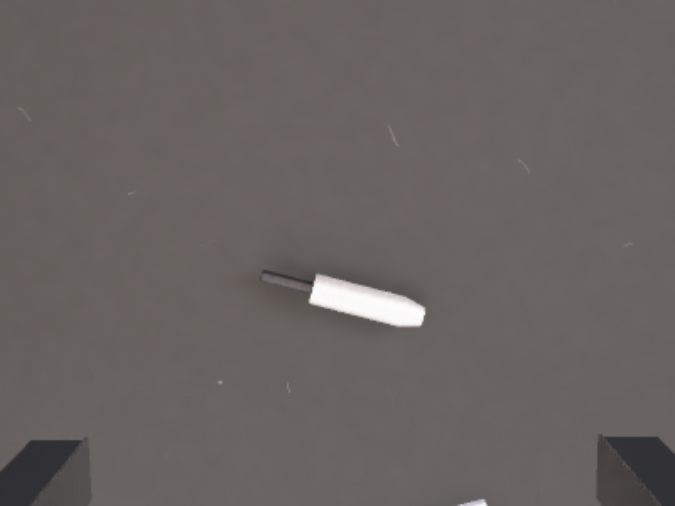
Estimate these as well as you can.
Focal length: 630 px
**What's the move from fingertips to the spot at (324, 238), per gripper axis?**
0.5 centimetres left / 1.8 centimetres up / 11.2 centimetres forward

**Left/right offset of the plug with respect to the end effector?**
0.5 centimetres right

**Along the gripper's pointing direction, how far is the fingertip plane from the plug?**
10.2 centimetres

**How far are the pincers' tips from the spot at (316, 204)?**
11.6 centimetres

